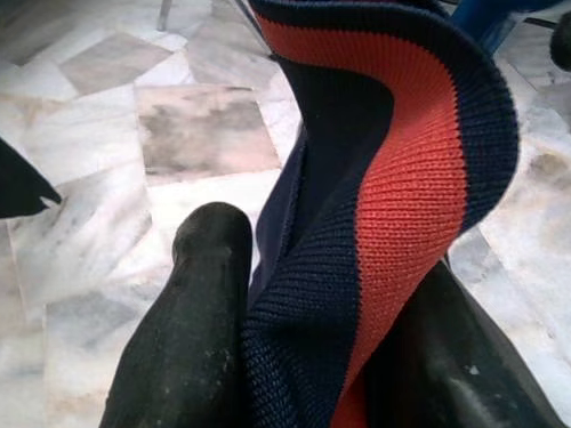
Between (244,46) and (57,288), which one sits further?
(244,46)

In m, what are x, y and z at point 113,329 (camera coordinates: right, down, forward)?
(-0.330, 0.222, 0.874)

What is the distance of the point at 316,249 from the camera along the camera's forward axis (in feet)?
0.194

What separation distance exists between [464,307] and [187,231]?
0.164 feet

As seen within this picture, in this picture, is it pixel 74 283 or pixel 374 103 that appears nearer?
pixel 374 103

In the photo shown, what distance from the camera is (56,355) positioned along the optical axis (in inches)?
33.62

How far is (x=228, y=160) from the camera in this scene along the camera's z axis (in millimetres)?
1092

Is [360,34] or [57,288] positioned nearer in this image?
[360,34]

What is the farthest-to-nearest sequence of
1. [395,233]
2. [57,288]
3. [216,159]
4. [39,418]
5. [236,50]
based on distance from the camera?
[236,50], [216,159], [57,288], [39,418], [395,233]

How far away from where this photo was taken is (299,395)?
0.058 metres

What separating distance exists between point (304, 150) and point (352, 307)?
1.72 inches

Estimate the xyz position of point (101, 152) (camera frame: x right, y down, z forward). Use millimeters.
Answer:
(-468, -157, 1150)

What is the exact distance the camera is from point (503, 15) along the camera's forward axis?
6.5cm

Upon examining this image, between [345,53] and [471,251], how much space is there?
0.933 metres

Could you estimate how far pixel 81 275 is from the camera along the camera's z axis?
0.946 m

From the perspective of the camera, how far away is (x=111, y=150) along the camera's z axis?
114.8cm

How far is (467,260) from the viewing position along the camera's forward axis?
0.908 m

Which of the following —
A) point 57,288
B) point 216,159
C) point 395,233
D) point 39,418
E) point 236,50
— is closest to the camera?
point 395,233

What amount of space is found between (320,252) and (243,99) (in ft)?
3.919

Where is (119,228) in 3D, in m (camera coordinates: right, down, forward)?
(-0.367, 0.033, 1.006)

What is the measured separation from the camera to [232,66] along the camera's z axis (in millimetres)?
1293

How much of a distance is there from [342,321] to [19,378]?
3.176ft

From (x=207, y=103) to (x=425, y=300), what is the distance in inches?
47.78
